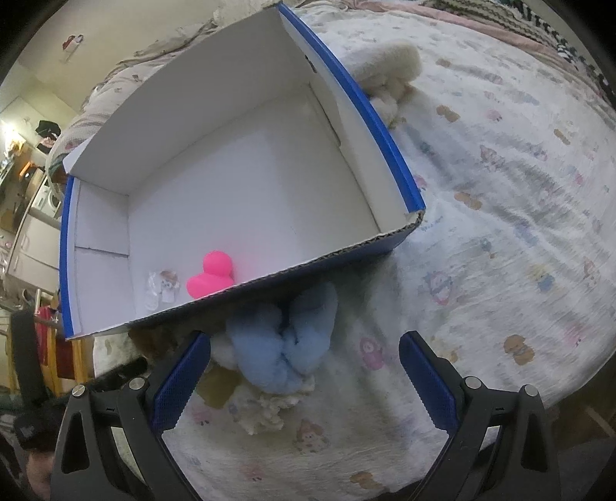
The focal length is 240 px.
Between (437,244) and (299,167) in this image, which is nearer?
(437,244)

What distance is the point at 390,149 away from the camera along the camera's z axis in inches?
3.17

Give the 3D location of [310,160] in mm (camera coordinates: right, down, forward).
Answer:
(4, -103, 212)

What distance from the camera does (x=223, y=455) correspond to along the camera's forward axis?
0.162m

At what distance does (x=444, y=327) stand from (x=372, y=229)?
0.099 metres

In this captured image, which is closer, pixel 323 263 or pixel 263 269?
pixel 323 263

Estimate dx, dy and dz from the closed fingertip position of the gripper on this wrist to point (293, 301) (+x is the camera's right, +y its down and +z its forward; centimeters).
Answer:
(-1.0, -1.4, 2.5)

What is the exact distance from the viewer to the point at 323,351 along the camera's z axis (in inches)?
5.41

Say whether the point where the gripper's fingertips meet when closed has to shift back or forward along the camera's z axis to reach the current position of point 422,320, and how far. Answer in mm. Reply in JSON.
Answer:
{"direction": "forward", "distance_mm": 25}

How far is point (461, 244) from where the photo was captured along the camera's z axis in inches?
6.33

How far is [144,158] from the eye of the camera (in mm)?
241

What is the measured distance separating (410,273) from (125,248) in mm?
363

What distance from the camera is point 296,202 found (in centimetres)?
21.3

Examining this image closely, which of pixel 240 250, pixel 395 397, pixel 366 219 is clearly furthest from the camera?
pixel 240 250

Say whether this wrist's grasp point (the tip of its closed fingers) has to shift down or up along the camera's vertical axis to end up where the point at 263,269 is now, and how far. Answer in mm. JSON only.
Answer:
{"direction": "up", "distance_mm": 34}

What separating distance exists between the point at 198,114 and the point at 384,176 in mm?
241

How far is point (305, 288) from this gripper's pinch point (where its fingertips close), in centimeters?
3.7

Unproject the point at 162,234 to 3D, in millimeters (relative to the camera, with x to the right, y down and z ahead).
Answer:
(-182, -41, 257)

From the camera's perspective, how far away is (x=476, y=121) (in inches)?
6.93

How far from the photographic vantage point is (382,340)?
0.162 metres

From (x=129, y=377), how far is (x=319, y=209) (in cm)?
23.4

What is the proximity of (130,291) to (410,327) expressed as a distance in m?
0.342

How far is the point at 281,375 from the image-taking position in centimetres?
13.1

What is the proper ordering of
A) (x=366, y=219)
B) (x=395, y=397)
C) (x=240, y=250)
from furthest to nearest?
(x=240, y=250)
(x=366, y=219)
(x=395, y=397)

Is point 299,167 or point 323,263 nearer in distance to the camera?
point 323,263

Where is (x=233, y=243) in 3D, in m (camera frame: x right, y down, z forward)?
(-0.072, -0.023, 0.226)
